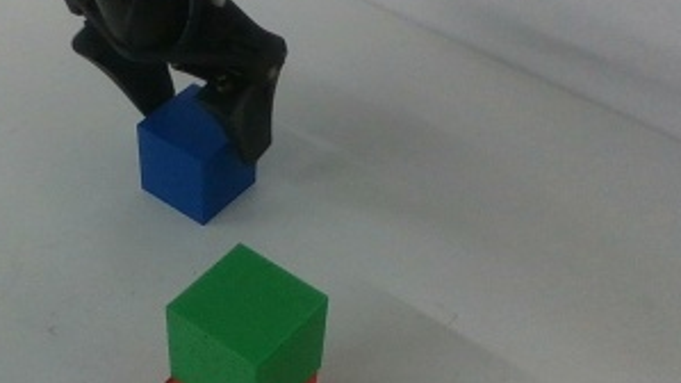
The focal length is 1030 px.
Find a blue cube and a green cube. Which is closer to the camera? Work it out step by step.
Blue cube: pixel (197, 176), depth ~ 57.5 cm
Green cube: pixel (247, 318), depth ~ 42.7 cm
Depths: 42.7 < 57.5
Closer: green cube
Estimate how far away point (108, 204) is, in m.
0.612
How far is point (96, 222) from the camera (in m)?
0.603
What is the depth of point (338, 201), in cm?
61.3
